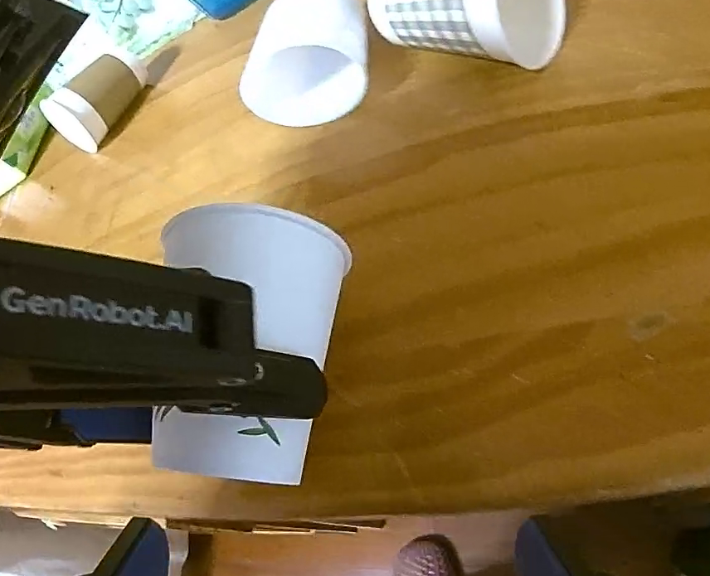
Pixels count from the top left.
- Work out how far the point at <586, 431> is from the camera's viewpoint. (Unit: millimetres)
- Approx. 152 mm.
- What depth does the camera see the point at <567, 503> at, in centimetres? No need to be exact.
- Approx. 15 cm.
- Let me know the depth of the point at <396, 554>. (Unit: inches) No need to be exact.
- Approx. 31 in.
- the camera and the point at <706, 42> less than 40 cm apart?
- Yes.
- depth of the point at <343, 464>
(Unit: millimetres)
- Approx. 183 mm.
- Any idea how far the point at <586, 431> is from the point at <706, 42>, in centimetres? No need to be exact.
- Approx. 22 cm.
